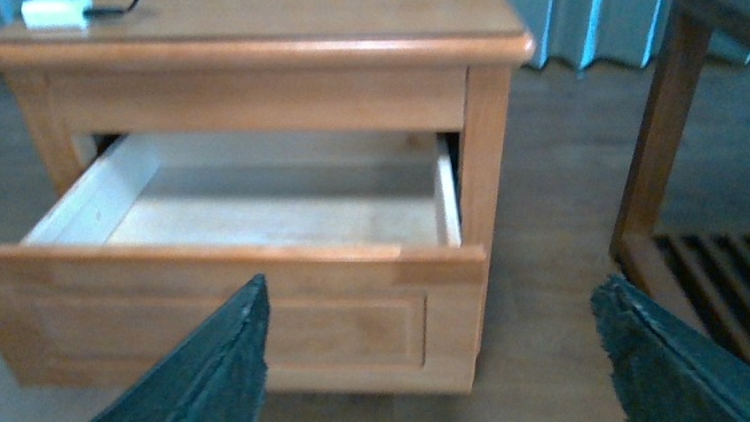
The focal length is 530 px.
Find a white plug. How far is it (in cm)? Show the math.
Location: (43, 11)
Edges: (22, 11), (84, 11)
Size in pixels = 84 − 22 = 62 px
Actual size ≈ 5.2 cm
Distance = focal length × actual size ÷ size in pixels = 530 × 5.2 ÷ 62 = 44.5 cm
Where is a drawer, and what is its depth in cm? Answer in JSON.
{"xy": [344, 215], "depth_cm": 55.4}
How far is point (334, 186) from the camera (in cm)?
59.8
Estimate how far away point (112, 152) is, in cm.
54.5
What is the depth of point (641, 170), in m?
0.791
